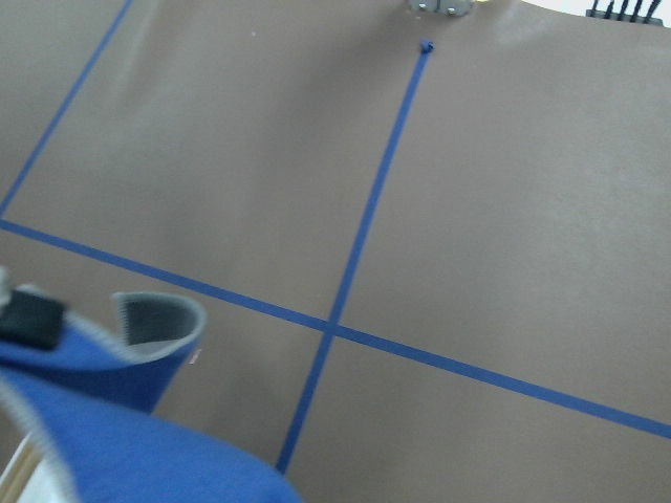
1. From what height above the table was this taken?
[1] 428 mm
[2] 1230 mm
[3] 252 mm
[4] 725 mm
[1]
